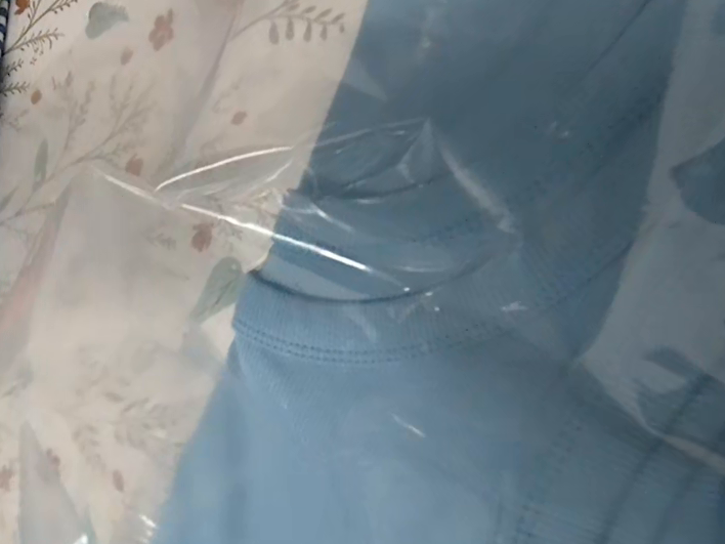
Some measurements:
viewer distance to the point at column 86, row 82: 33.8 centimetres
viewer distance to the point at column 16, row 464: 30.6 centimetres
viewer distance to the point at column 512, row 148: 23.6 centimetres
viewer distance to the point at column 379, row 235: 24.9 centimetres
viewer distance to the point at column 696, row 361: 20.5 centimetres
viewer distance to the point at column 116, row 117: 32.3 centimetres
